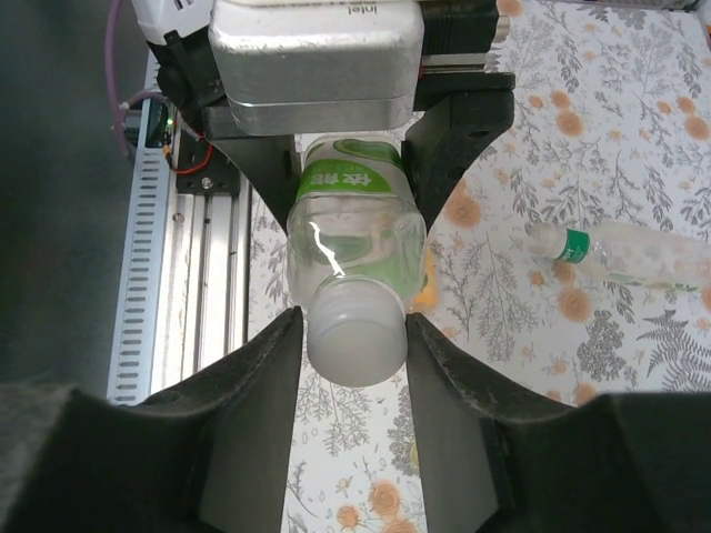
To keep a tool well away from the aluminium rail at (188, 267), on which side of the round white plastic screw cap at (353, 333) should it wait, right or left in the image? right
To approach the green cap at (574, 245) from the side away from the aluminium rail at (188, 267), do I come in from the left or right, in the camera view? right
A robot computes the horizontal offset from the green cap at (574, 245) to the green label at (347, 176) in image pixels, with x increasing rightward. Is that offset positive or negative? negative
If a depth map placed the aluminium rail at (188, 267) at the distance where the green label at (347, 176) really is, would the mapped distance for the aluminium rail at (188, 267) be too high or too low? too low
